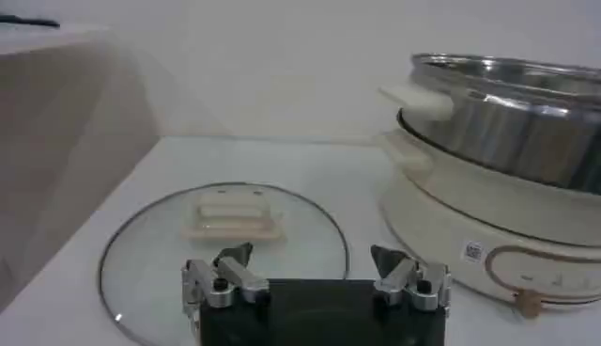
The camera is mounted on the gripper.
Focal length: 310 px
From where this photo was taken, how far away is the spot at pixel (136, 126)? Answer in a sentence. The spot at pixel (136, 126) sits 66.0 centimeters from the camera.
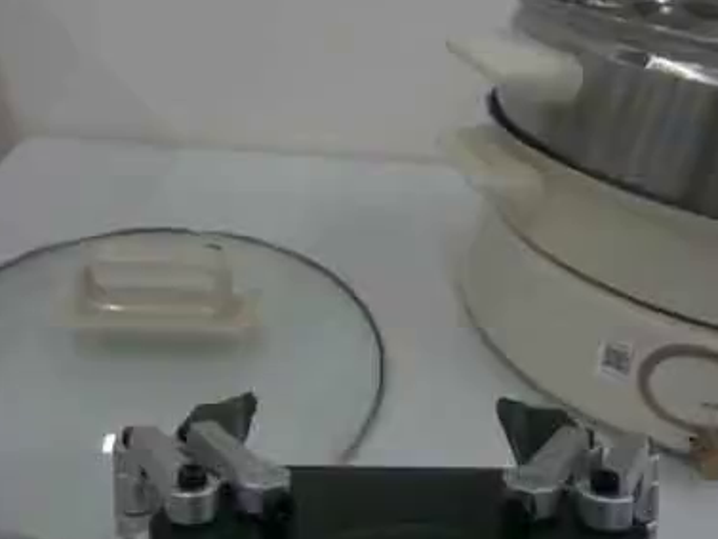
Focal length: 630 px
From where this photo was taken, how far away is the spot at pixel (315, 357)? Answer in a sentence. The spot at pixel (315, 357) sits 40.6 centimeters from the camera.
